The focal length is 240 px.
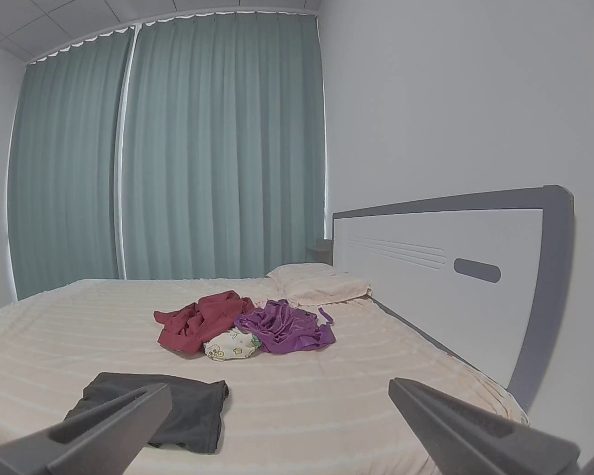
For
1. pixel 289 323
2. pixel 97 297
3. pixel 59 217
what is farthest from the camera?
pixel 59 217

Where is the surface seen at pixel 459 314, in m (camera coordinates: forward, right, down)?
(0.558, 0.446, 0.195)

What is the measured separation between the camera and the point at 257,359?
0.594 meters

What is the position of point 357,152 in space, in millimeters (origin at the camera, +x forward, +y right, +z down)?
(1339, 352, -491)

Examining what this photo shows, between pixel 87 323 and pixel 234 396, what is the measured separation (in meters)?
0.767

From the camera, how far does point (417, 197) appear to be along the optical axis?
0.802m

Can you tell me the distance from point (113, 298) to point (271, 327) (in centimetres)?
98.7

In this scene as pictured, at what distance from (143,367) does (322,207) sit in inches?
71.09

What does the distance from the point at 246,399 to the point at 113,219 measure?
2053 mm

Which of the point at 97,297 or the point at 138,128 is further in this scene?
the point at 138,128

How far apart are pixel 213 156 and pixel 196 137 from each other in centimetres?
22.8

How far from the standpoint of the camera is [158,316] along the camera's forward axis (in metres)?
0.789

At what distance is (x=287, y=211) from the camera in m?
2.041

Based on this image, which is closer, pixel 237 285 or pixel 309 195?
pixel 237 285

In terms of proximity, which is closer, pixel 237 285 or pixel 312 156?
pixel 237 285

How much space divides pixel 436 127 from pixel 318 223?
4.785 feet

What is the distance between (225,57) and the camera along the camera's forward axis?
184.7cm

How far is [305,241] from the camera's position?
2104 millimetres

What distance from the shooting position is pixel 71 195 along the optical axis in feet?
5.394

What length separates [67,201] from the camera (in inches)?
64.48

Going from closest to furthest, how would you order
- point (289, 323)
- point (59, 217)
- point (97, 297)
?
point (289, 323) < point (97, 297) < point (59, 217)

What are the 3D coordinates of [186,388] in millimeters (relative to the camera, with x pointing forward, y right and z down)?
(409, -231, 319)

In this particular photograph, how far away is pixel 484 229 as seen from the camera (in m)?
0.505
